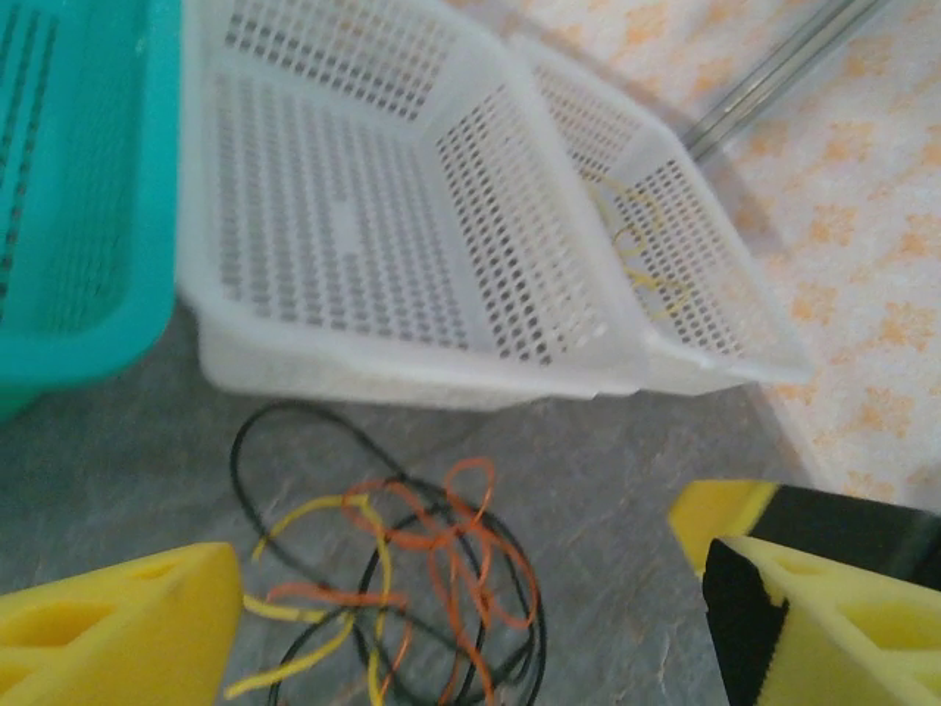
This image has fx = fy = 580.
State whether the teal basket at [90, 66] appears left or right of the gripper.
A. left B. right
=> A
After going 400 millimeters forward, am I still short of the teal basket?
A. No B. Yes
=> A
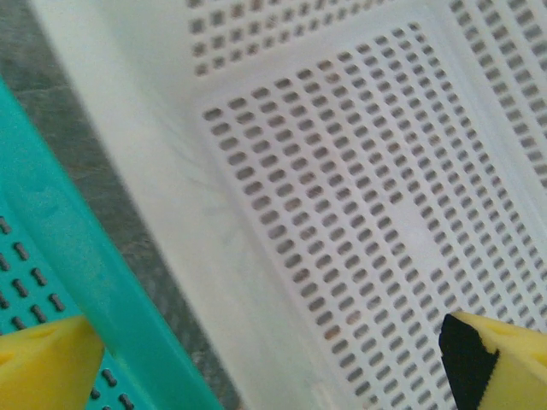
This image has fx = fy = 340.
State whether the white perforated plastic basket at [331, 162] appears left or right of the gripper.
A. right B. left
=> A
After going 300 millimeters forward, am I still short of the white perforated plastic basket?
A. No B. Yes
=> A
